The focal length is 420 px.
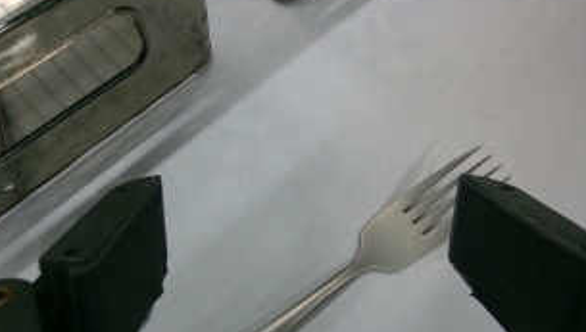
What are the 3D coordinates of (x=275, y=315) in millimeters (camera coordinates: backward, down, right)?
(-158, 57, -7)

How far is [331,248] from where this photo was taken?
17.0 centimetres

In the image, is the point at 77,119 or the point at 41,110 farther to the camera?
the point at 41,110

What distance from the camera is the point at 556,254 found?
7.1 cm

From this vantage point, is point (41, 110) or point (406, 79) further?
point (406, 79)

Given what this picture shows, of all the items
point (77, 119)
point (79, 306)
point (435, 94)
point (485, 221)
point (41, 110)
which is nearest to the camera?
point (79, 306)

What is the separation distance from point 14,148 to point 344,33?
15.6 centimetres

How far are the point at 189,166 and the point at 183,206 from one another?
1.8 centimetres

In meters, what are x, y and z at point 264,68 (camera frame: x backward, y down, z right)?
(-0.201, -0.047, -0.014)

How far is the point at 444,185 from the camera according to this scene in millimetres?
185

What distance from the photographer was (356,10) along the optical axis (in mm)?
220

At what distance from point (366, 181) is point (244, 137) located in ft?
0.186

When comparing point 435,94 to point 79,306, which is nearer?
point 79,306

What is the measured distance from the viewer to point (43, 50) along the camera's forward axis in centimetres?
12.1

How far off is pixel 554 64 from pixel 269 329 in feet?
0.626

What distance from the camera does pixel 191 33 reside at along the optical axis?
171mm

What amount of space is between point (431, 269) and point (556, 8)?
0.544 ft

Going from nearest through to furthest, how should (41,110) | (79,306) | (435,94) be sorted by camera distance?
(79,306) < (41,110) < (435,94)

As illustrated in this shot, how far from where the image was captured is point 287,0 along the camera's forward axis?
0.713 ft

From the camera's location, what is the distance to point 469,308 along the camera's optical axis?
166 mm

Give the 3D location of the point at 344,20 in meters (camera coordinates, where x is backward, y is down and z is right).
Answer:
(-0.217, -0.075, 0.026)

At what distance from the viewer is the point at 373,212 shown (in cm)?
17.8

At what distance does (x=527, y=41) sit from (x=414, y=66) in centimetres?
6.5
